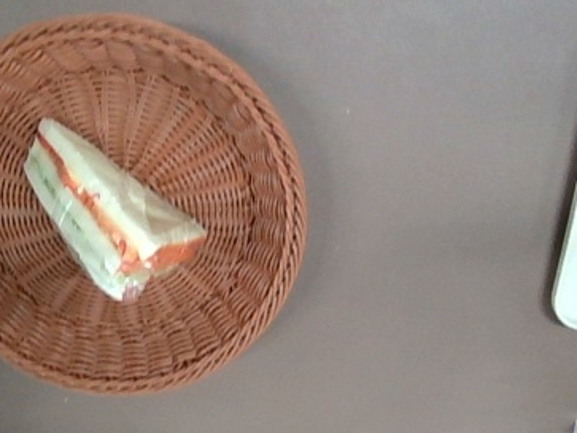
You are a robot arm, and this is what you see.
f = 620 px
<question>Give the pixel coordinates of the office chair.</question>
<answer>I can't tell, because I don't see any office chair.</answer>
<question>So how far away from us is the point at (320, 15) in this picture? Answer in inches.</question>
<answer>roughly 19.2 inches</answer>
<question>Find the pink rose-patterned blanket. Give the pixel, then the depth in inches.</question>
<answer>I can't see the pink rose-patterned blanket here.</answer>
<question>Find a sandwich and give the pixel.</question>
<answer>(110, 209)</answer>
